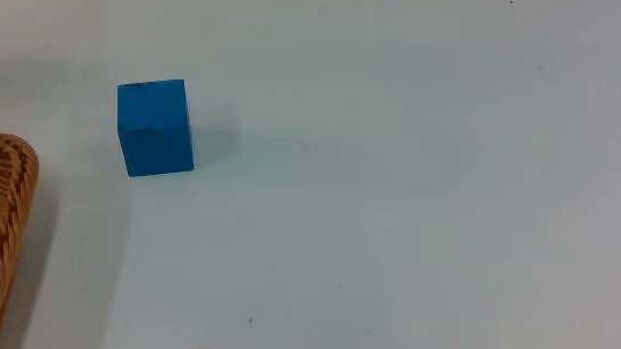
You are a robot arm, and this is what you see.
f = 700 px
The true width of the blue cube is 2 in.
